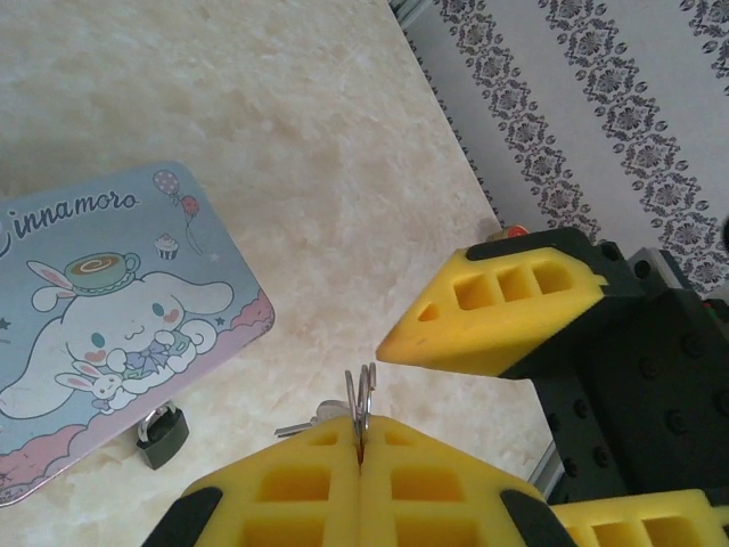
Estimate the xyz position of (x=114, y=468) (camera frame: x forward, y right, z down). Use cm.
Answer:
(27.7, -15.2, 12.0)

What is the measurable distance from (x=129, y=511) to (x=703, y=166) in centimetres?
72.4

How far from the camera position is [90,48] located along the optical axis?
1.186 ft

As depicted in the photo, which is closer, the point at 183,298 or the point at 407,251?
the point at 183,298

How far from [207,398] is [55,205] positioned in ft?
0.543

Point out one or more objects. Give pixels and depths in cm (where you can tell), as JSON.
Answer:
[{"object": "tiny dark padlock", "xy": [163, 431], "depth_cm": 27.7}, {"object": "silver key ring", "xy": [362, 393]}, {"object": "pale blue Cinnamoroll tin", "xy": [103, 319], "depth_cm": 23.4}]

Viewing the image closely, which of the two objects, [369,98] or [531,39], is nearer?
[369,98]

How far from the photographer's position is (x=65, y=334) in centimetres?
22.0

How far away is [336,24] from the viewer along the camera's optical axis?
0.601m

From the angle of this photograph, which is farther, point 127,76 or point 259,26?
point 259,26

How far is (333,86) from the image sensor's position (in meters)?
0.551

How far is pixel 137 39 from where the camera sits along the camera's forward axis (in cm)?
39.2

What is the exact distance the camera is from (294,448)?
0.251 feet

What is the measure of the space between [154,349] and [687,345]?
0.781ft

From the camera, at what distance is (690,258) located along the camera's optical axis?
61.4 cm

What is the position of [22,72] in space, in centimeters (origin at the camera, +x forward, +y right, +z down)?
(32.1, -24.2, -14.8)

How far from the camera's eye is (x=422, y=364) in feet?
0.449

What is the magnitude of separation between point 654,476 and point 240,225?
34.5 centimetres
